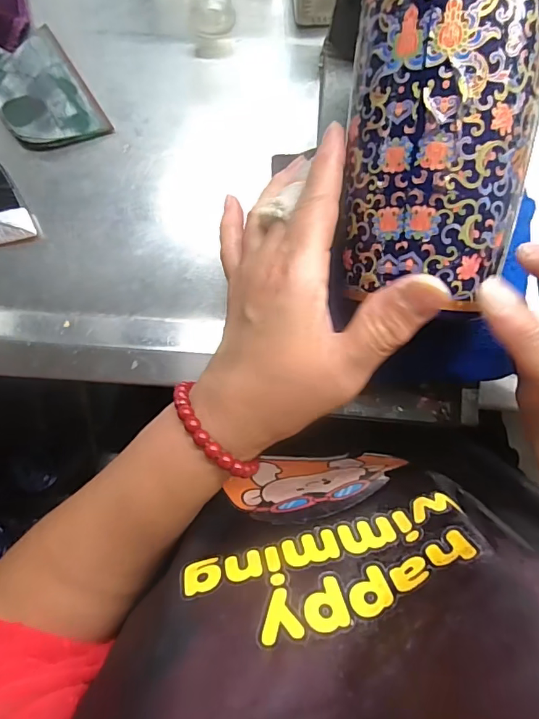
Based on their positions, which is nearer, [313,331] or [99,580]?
[313,331]

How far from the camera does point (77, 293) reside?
313mm

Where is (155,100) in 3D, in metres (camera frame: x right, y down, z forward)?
(-0.079, -0.178, 0.317)

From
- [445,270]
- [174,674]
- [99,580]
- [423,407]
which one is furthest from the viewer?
[423,407]

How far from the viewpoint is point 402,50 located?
0.625ft

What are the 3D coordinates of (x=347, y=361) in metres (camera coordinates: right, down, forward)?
(0.032, 0.001, 0.194)

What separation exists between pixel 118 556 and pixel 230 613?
7.9cm

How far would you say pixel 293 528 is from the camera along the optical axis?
0.773 ft

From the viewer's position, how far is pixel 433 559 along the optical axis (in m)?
0.195

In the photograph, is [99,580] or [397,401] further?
[397,401]

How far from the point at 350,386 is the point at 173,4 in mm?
306

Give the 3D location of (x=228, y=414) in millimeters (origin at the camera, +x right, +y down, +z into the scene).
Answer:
(-19, 25, 215)

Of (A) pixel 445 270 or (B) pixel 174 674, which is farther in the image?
(A) pixel 445 270

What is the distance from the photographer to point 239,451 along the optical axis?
0.222 metres

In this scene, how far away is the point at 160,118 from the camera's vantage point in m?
0.316

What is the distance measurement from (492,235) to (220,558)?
0.631 feet

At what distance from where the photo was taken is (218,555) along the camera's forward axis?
8.96 inches

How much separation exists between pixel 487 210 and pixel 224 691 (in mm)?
213

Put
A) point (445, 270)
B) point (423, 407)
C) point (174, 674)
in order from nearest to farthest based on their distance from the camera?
point (174, 674) < point (445, 270) < point (423, 407)

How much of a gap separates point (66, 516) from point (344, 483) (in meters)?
0.157

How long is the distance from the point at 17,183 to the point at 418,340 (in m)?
0.285

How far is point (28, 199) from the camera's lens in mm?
311

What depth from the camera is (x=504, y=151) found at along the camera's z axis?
19.3cm
